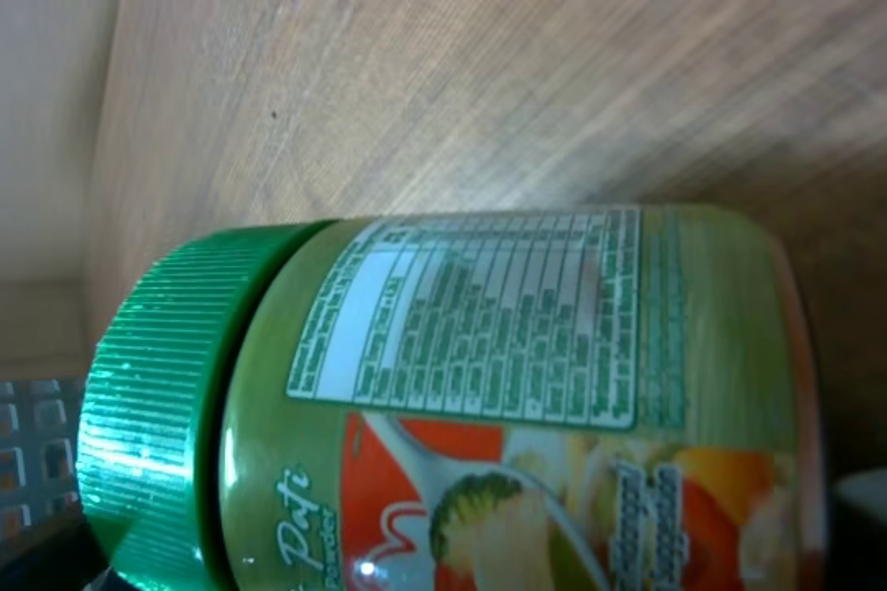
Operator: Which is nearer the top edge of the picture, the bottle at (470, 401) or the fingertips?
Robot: the bottle at (470, 401)
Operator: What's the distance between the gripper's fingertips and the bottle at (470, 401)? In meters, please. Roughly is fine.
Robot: 0.04 m
